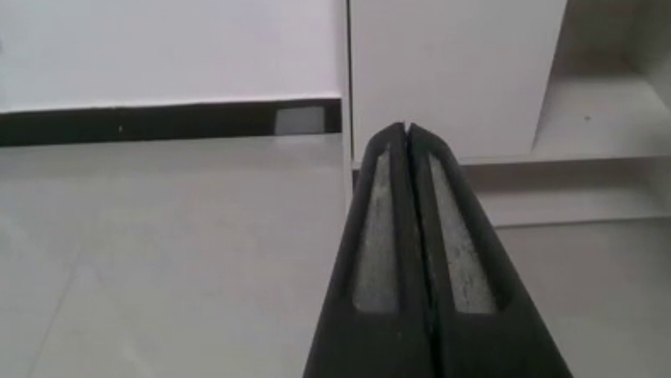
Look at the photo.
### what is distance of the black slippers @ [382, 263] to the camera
Can't see any black slippers

### Estimate how far the grey floor @ [72, 297] lies from point [2, 196] in the physical scene.
273 mm

### Locate the can with one point.
No can visible

